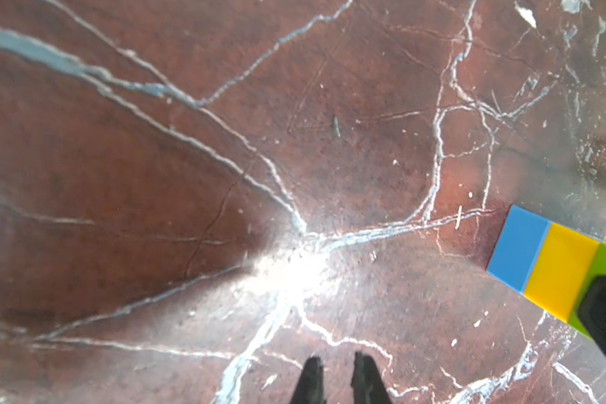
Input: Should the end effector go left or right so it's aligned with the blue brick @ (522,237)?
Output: Right, judging by the image.
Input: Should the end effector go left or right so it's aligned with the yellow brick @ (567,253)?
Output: Right, judging by the image.
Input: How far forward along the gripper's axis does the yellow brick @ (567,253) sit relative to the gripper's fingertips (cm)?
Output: Estimated 5.6 centimeters.
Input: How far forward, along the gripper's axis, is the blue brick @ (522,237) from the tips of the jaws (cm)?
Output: That'd be 6.9 centimeters.
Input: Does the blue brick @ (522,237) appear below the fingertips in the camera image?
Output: No.
